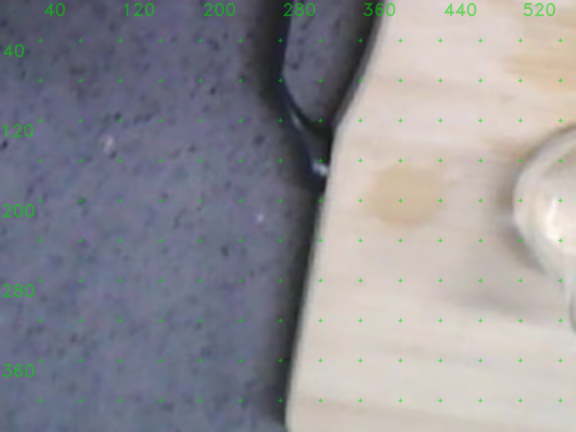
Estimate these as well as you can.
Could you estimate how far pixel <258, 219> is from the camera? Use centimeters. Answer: 30.3 cm.
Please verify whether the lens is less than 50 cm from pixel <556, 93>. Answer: Yes.
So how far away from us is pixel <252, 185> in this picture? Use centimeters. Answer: 29.9 cm.
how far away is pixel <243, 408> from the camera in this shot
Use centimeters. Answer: 32.6 cm.
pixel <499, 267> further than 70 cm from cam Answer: No.
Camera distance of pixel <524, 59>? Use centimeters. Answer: 26.8 cm.
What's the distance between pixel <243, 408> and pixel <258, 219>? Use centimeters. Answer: 6.4 cm.
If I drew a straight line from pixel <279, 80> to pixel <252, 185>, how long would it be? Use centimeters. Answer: 3.5 cm.
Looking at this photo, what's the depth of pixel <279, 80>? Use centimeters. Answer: 27.9 cm.
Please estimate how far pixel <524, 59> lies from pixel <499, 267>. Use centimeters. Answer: 5.9 cm.
